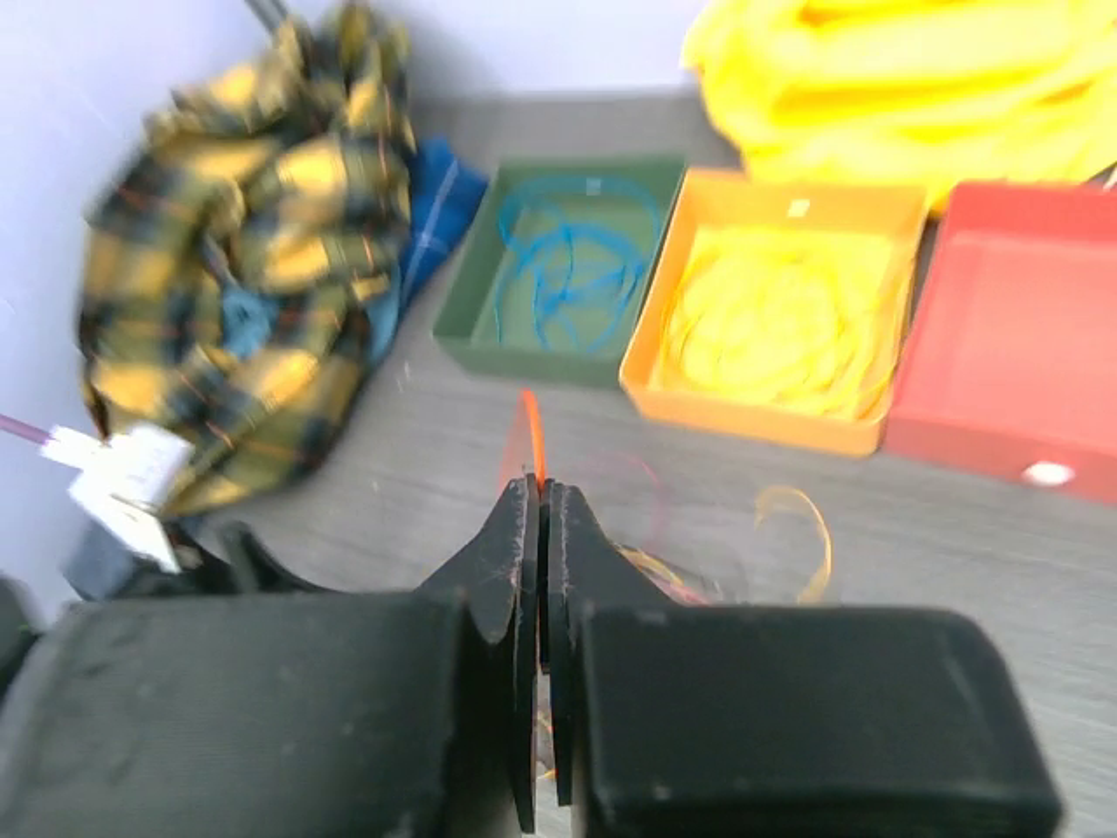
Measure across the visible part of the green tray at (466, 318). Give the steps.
True span ≈ 20.9 cm
Opposite edges: (519, 377), (589, 159)
Apparent span = √((589 - 519)² + (377 - 159)²) = 229 px
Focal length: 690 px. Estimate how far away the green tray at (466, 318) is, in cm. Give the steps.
Depth = focal length × true span / apparent span = 690 × 20.9 / 229 = 63.0 cm
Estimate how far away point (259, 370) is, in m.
0.583
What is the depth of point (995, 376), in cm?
46.5
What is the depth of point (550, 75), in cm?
74.5
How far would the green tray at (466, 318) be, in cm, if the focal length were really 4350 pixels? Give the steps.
Depth = focal length × true span / apparent span = 4350 × 20.9 / 229 = 397.0 cm
